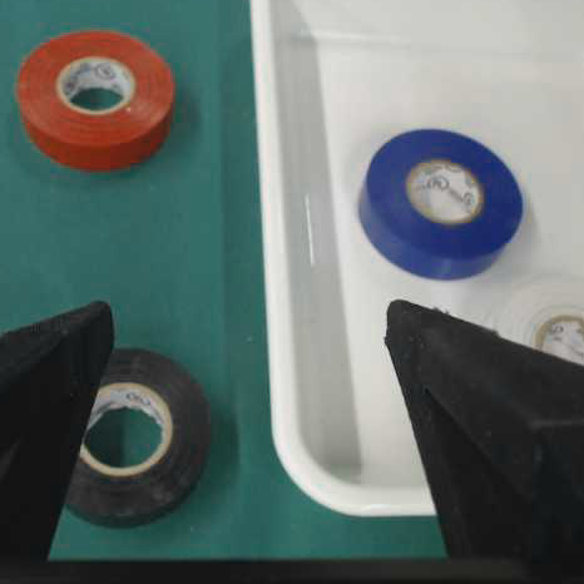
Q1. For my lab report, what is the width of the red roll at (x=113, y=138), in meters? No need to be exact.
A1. Roughly 0.07 m.

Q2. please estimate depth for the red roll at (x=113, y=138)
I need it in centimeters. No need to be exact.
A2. Estimated at 36 cm.

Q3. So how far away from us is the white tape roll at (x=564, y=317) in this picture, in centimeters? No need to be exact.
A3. I'd say 35 cm.

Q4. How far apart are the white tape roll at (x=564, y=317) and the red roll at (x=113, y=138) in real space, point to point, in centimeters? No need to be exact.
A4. 21 cm

